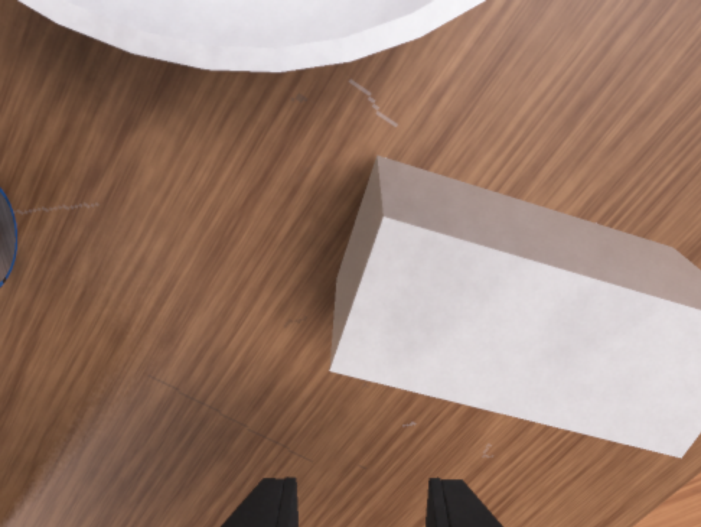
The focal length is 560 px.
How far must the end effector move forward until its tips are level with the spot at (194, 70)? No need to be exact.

Around 2 inches

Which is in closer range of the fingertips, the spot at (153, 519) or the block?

The block

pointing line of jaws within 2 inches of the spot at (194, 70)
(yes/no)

No

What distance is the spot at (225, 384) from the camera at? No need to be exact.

Around 6 inches

